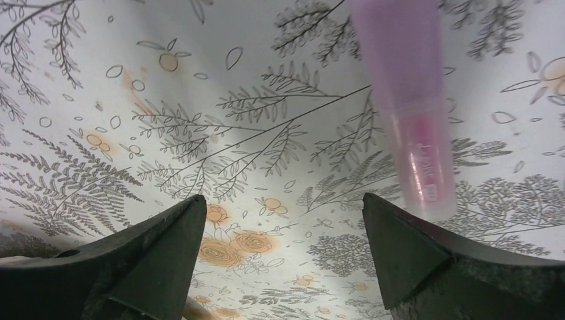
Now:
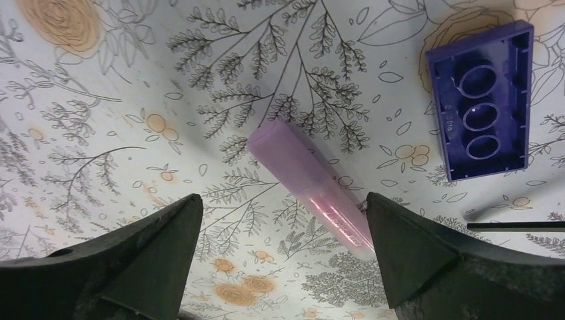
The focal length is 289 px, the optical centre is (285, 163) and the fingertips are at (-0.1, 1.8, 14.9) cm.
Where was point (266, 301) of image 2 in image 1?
[255, 263]
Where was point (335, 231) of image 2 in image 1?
[407, 177]
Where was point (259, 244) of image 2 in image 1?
[275, 189]
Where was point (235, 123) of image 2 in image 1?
out of view
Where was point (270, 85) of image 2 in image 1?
out of view
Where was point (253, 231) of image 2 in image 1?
[275, 169]
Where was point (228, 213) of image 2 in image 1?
[248, 138]
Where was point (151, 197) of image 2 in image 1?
[133, 98]
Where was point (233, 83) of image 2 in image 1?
out of view
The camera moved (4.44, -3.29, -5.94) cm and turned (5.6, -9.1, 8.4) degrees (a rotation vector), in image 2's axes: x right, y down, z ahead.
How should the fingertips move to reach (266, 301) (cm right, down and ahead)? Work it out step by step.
Match in image 1: (255, 263)
Lens distortion: small
Without the rotation = (255, 263) rotated by (-5.6, 9.1, -8.4) degrees = (318, 296)
Shift in x = 318 − 266 = 52 px
Pixels from centre = 318 − 285 = 33 px
Depth = (focal length × move right − pixels from centre × move ahead) ÷ shift = (289 × 4.44 − 33 × (-5.94)) ÷ 52 = (1283.16 − (-196.02)) ÷ 52 = 1479.18 ÷ 52 = 28.4 cm
Right of the camera = (x − centre x) × depth ÷ focal length = (266 − 285) × 28.4 ÷ 289 = -1.9 cm
Down from the camera = (y − centre y) × depth ÷ focal length = (301 − 163) × 28.4 ÷ 289 = 13.6 cm
Offset = (right, down, depth) − fingertips = (-1.9, 13.6, 28.4) − (-0.1, 1.8, 14.9) = (-1.8, 11.8, 13.5) cm
Between the fingers? no
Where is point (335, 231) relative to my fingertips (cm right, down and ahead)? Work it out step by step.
Match in image 1: (407, 177)
Lens distortion: small
Without the rotation = (407, 177) rotated by (-5.6, 9.1, -8.4) degrees = (469, 185)
Shift in x = 469 − 335 = 134 px
Pixels from centre = 469 − 285 = 184 px
Depth = (focal length × move right − pixels from centre × move ahead) ÷ shift = (289 × 4.44 − 184 × (-5.94)) ÷ 134 = (1283.16 − (-1092.96)) ÷ 134 = 2376.12 ÷ 134 = 17.7 cm
Right of the camera = (x − centre x) × depth ÷ focal length = (335 − 285) × 17.7 ÷ 289 = 3.1 cm
Down from the camera = (y − centre y) × depth ÷ focal length = (231 − 163) × 17.7 ÷ 289 = 4.2 cm
Offset = (right, down, depth) − fingertips = (3.1, 4.2, 17.7) − (-0.1, 1.8, 14.9) = (3.2, 2.4, 2.8) cm
Between the fingers? no
